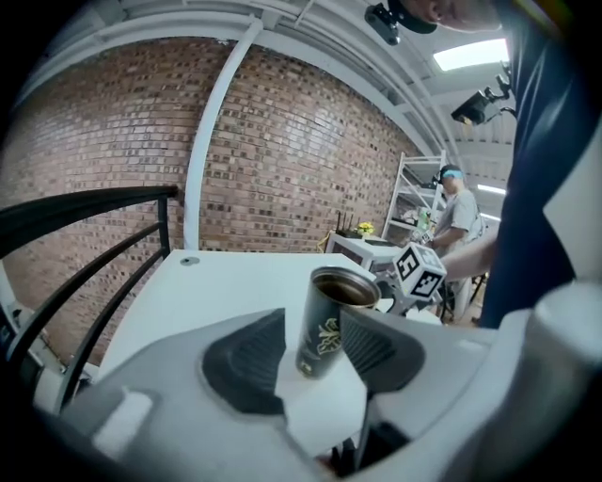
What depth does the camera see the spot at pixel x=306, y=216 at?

Approximately 125.6 cm.

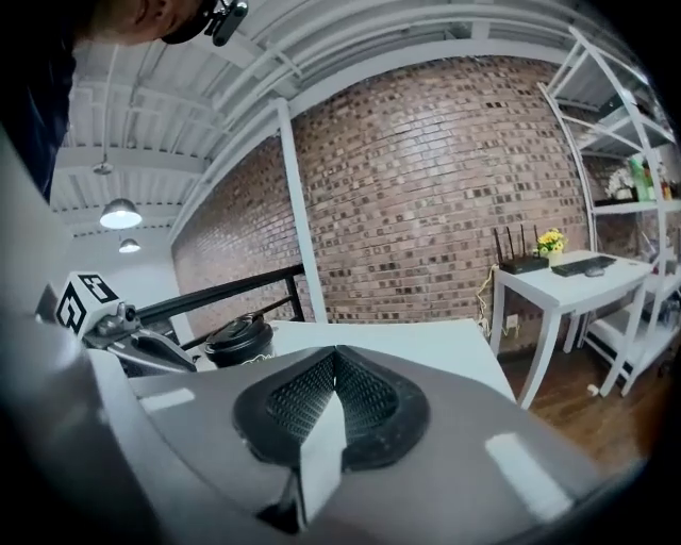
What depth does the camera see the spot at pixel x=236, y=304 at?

Approximately 184.4 cm.

